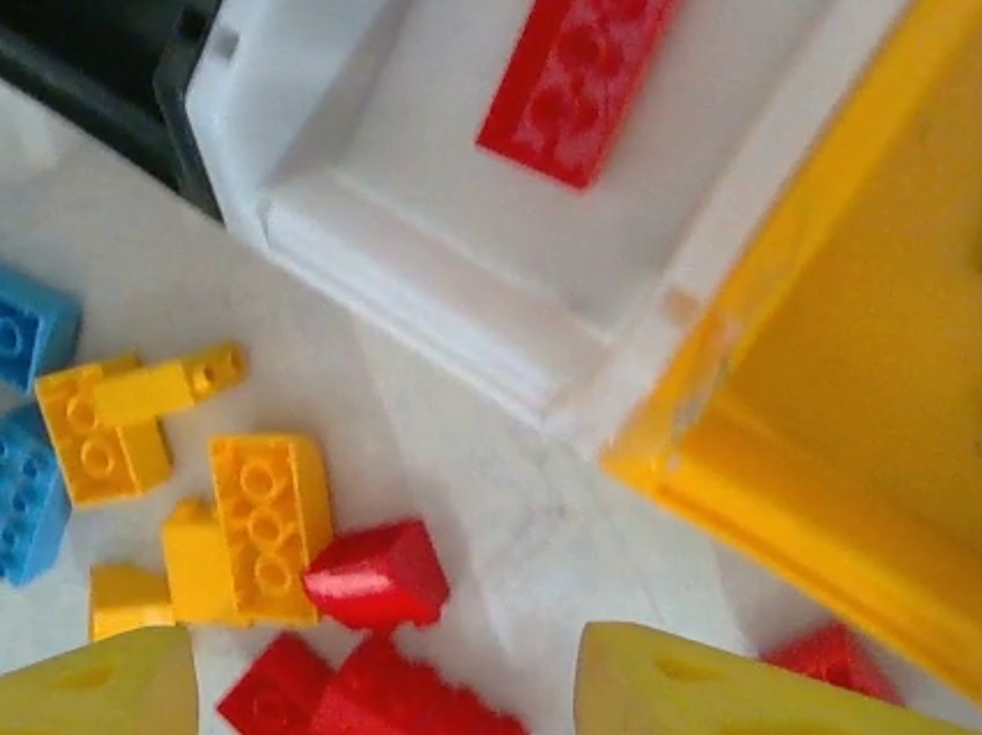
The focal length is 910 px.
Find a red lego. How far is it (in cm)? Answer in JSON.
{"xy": [590, 42], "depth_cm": 22.5}
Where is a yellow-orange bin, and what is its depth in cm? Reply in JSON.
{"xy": [842, 396], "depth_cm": 23.6}
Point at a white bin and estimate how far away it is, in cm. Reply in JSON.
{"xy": [403, 211], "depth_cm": 27.2}
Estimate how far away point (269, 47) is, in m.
0.209
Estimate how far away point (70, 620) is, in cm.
36.8
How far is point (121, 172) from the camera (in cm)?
31.4
